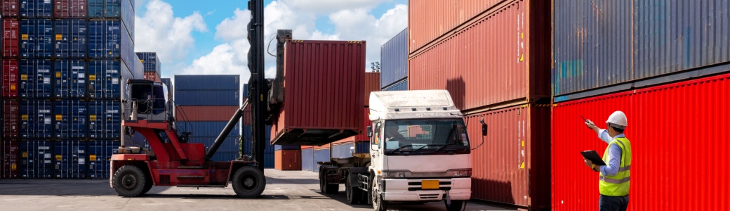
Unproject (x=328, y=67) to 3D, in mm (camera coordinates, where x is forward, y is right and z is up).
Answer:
(19547, -924, 960)

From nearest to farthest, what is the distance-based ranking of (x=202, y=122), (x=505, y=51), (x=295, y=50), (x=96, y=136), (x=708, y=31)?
(x=708, y=31), (x=505, y=51), (x=295, y=50), (x=96, y=136), (x=202, y=122)

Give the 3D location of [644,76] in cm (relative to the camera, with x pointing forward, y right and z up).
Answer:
(1162, 424, 44)

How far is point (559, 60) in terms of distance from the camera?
1451cm

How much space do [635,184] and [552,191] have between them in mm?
2817

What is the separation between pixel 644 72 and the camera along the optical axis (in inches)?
457

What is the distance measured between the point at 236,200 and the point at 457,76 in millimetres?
6450

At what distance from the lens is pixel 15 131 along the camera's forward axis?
113 ft

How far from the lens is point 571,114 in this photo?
13.9m

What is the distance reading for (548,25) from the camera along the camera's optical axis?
15.2 m

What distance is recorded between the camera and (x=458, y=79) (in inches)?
737

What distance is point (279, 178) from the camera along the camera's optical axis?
134 feet

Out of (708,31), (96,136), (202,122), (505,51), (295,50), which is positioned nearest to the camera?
(708,31)

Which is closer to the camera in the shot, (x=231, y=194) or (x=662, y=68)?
(x=662, y=68)

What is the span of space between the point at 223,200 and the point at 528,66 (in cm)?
905

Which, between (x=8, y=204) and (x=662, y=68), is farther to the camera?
(x=8, y=204)

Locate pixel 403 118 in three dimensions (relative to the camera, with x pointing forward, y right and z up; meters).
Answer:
(14.66, 0.73, -0.25)

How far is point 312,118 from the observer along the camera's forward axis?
19.3 meters

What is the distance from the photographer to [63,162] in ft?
114

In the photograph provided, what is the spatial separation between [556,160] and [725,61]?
5169 mm

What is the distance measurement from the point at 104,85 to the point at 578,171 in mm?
26565

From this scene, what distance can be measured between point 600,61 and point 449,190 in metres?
3.60

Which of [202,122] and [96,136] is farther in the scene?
[202,122]
